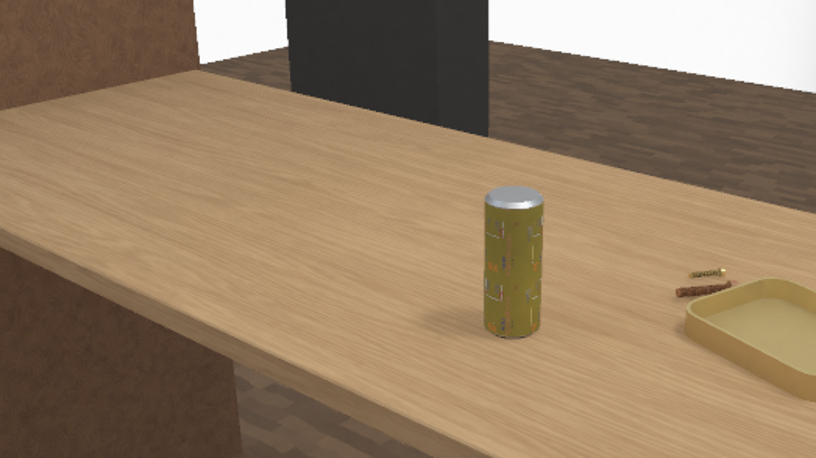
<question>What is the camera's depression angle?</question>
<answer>22°.</answer>
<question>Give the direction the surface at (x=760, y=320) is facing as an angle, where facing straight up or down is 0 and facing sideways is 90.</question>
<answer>0°.</answer>
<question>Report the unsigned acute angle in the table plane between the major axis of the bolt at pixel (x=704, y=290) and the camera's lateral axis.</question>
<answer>8°.</answer>
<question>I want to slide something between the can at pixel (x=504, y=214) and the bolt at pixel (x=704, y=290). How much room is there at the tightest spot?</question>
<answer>6 inches.</answer>
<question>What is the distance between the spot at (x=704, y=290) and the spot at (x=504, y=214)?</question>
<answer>10 inches.</answer>
